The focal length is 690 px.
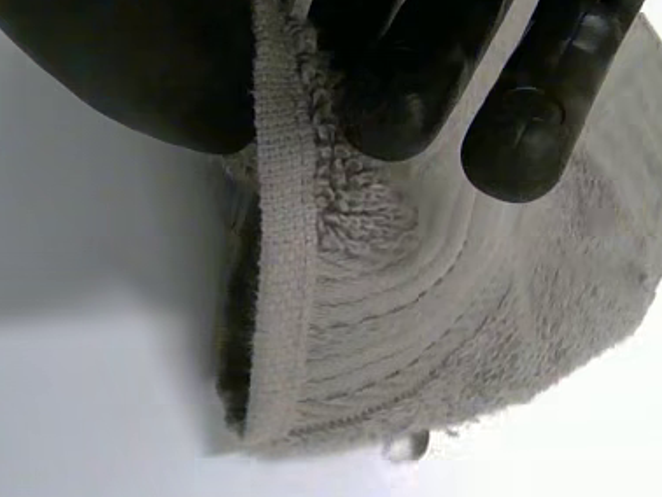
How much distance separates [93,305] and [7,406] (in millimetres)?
35

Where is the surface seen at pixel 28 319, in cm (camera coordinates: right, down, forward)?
(-8.2, 1.9, 18.6)

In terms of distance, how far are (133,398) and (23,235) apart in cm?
5.6

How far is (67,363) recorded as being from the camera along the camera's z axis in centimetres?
18.9

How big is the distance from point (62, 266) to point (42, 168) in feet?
0.097

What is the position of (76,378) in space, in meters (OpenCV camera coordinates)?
(-0.070, 0.036, 0.190)

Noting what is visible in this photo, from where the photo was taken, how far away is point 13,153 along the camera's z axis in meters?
0.192

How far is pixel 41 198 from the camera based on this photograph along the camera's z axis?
19.4 cm

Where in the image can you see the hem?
(281,263)

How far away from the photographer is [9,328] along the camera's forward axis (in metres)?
0.183

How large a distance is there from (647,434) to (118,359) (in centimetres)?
25.2

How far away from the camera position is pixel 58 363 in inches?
7.40

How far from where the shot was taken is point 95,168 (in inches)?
8.06

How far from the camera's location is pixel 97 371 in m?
0.193

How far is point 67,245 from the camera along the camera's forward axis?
0.195m
